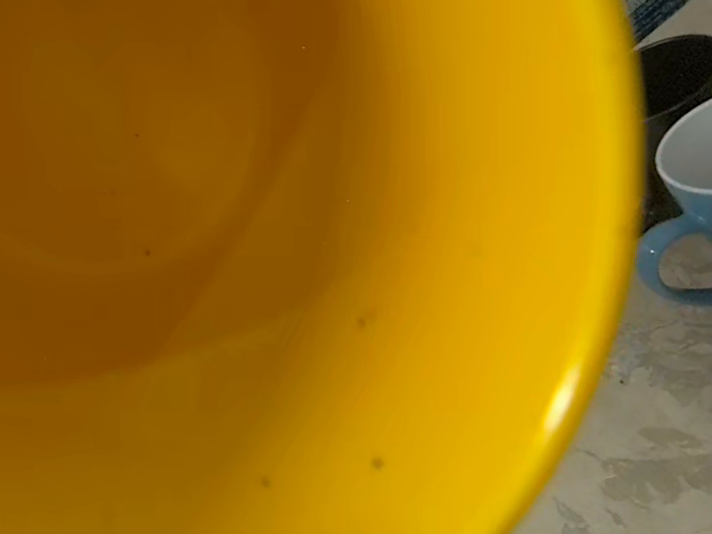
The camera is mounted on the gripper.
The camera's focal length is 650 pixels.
Give the range difference of the spot at pixel x=683, y=272 relative to the spot at pixel x=707, y=112. [centimetres]

Just about 7.1 centimetres.

What's the depth of the spot at pixel x=700, y=64 in this frame? [centimetres]

Close to 50.4 centimetres.

Would the spot at pixel x=658, y=351 be more than 30 centimetres from the camera in this shot? Return a boolean.

True

Could you estimate how far the spot at pixel x=655, y=393 is from the camera? [centimetres]

I'd estimate 47.3 centimetres.

What's the distance from my viewpoint to the spot at pixel x=680, y=58? [centimetres]

I'd say 51.9 centimetres.

How long would a straight line from the spot at pixel x=655, y=393 to the spot at pixel x=680, y=58 be? [centimetres]

Somewhere around 21.2 centimetres.

